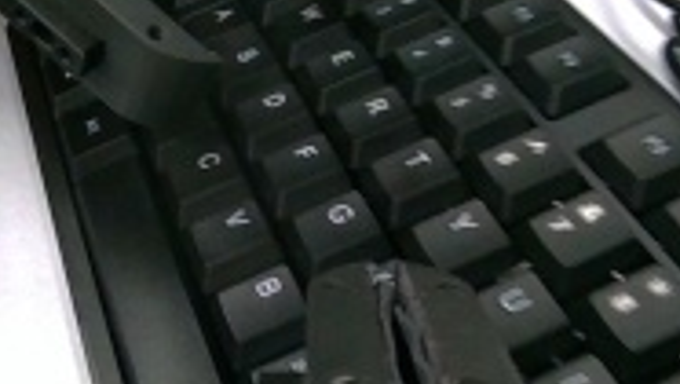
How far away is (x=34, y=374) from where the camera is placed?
16.5 centimetres

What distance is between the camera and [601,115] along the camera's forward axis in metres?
0.166

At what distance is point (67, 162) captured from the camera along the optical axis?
0.189 meters

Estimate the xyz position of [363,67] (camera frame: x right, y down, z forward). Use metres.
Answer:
(0.005, -0.028, 0.184)

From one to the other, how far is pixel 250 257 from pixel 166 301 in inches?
0.73

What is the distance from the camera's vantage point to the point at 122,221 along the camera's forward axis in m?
0.169

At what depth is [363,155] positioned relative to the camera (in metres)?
0.170

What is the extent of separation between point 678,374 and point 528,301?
2.6cm

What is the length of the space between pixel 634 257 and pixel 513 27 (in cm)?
6.4

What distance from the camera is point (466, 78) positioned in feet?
0.590

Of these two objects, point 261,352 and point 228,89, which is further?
point 228,89

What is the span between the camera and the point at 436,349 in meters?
0.076

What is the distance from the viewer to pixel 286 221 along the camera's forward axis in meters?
0.161

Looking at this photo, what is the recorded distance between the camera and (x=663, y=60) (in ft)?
0.633

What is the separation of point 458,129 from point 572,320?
47 mm

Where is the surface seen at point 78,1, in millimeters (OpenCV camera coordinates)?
(-51, -37, 156)

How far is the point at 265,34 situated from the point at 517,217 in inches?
3.41

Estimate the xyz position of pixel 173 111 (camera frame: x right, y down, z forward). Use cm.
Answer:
(-3.5, -1.7, 16.7)

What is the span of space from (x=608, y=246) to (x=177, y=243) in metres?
0.085
